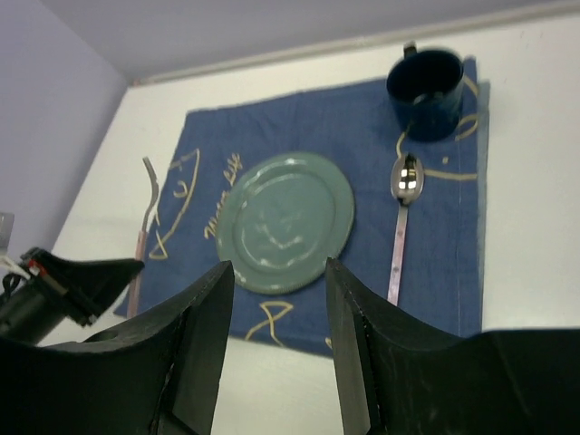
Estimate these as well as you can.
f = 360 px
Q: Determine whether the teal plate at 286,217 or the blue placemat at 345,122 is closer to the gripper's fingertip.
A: The teal plate.
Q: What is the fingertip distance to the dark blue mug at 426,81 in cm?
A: 41.4 cm.
